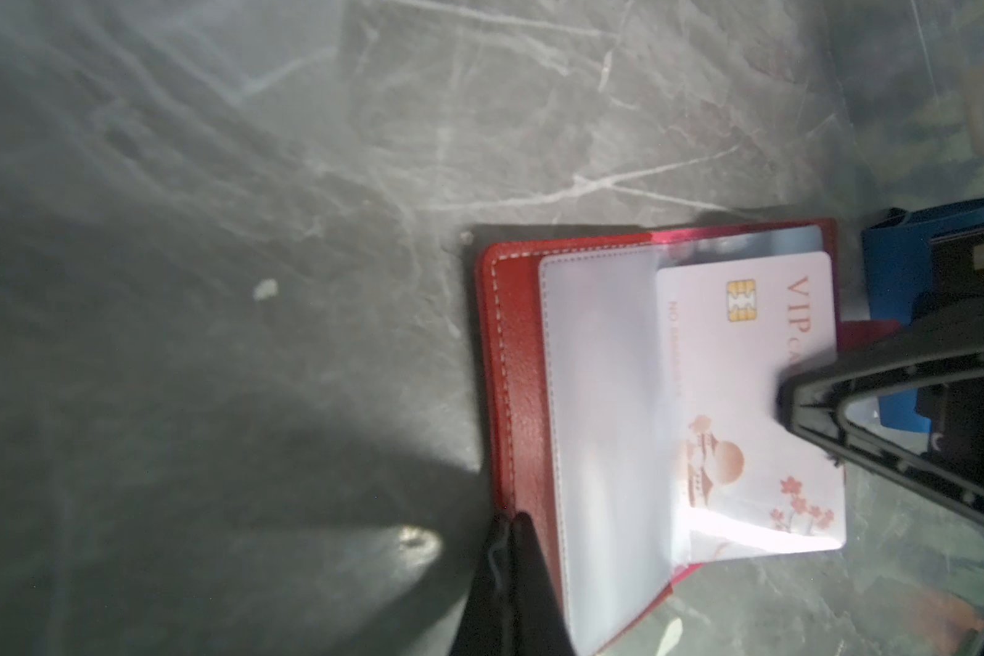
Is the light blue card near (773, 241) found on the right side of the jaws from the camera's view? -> Yes.
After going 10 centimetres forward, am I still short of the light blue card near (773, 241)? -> No.
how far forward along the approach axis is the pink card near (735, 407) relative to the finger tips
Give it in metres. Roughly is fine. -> 0.03 metres.
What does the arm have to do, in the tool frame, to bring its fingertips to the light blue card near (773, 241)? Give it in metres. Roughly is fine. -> Right 0.08 metres / up 0.04 metres / forward 0.06 metres.
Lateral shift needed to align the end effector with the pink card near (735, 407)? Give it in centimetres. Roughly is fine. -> Right 6 centimetres.
